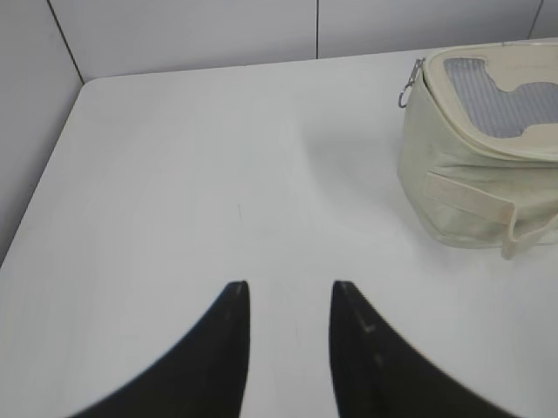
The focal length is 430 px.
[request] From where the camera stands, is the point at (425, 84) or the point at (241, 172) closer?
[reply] the point at (425, 84)
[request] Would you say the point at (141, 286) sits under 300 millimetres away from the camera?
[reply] no
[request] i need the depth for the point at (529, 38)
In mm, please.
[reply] about 775 millimetres
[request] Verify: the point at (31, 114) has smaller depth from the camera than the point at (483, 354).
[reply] no
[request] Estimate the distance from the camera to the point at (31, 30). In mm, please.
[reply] about 590 millimetres
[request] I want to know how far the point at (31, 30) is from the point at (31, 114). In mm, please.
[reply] about 119 millimetres
